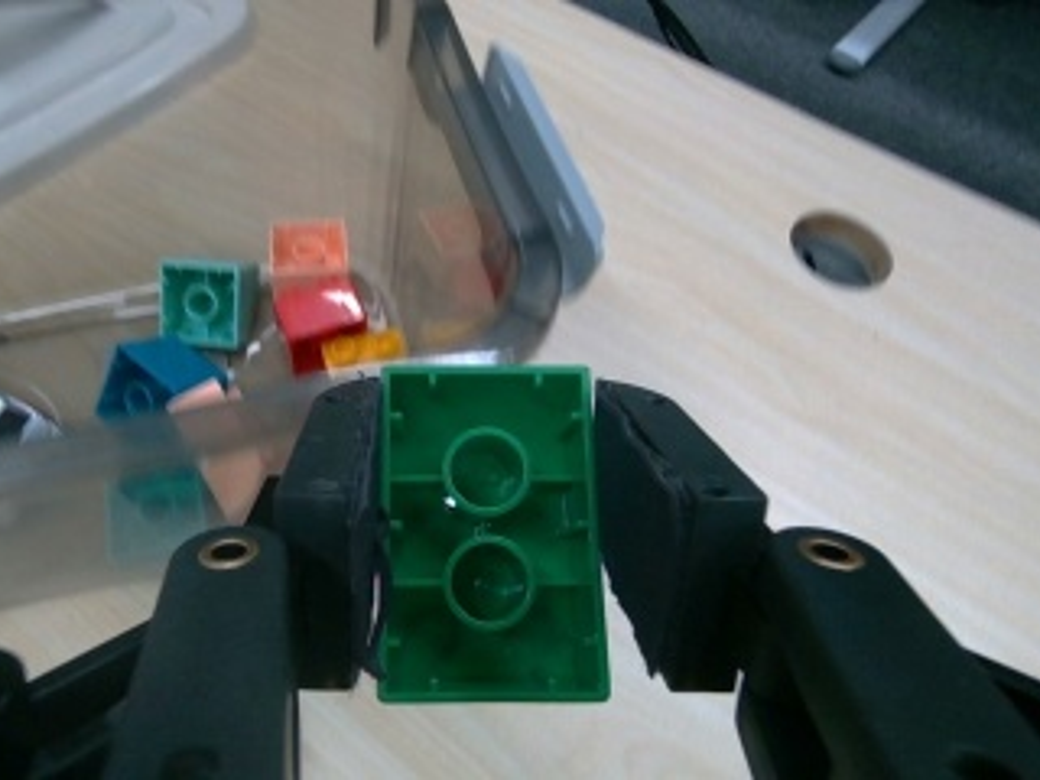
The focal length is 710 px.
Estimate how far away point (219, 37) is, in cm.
39.0
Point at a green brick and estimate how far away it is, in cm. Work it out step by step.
Location: (489, 531)
Endpoints: (490, 368), (490, 700)
Size in the image = 700 - 368 = 332 px
True size ≈ 4.4 cm
Distance = focal length × true size / size in the image = 710 × 4.4 / 332 = 9.4 cm
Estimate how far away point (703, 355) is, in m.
0.311
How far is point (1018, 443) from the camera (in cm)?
29.8
